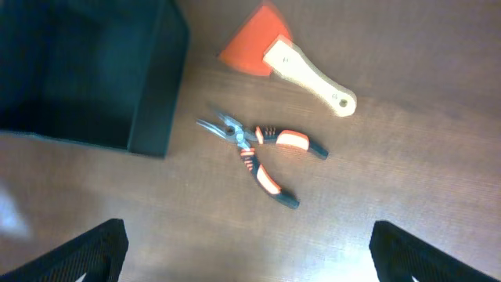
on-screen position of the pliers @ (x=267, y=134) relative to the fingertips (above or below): above
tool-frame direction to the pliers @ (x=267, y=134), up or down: down
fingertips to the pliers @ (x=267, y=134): 8.6 inches
